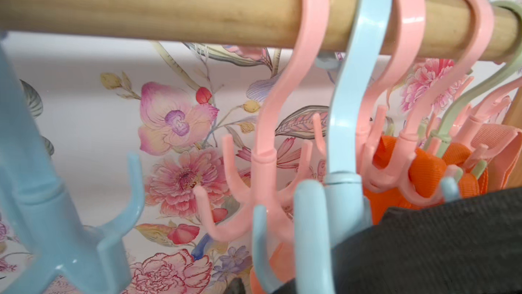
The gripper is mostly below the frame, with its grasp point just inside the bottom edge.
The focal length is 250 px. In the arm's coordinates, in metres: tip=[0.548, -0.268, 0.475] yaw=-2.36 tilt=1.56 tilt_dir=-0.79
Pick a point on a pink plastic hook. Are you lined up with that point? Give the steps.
Pink plastic hook: at (314, 16)
Going straight down, the gripper lands at: (298, 291)
Offset right in the picture: about -0.008 m (as if seen from straight overhead; perspective puts the point's pixel right of the landing spot)
Offset up in the picture: about 0.020 m
Picture right, in the arm's axes = (cos(yaw), sin(yaw)) = (cos(-2.36), sin(-2.36)) = (-0.710, -0.704)
Picture up, in the arm's axes = (-sin(yaw), cos(yaw)) = (0.704, -0.710)
Move = offset right * picture right + offset up * picture up = -0.008 * (-0.710, -0.704) + 0.020 * (0.704, -0.710) = (0.020, -0.009) m
New position = tip + move = (0.548, -0.268) + (0.020, -0.009) = (0.568, -0.277) m
Length of the move = sqrt(0.020^2 + (-0.009)^2) = 0.022 m
Lined up (within 0.02 m)? 0.022 >= 0.02, so no
